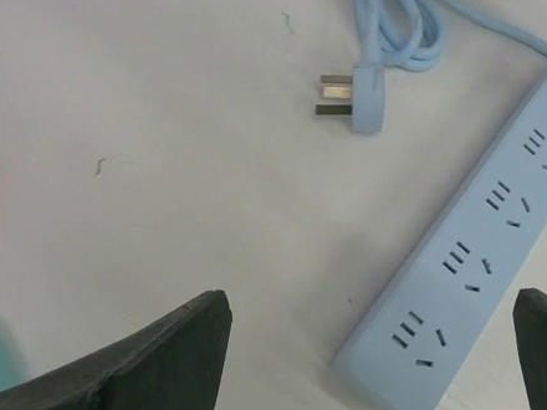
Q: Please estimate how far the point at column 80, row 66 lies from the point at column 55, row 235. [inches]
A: about 3.7 inches
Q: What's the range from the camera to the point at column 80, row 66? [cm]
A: about 30.3 centimeters
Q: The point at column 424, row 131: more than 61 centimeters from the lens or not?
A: no
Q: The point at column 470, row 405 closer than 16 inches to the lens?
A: yes
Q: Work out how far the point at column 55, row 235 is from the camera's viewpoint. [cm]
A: about 26.3 centimeters
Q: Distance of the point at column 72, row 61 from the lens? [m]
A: about 0.304 meters
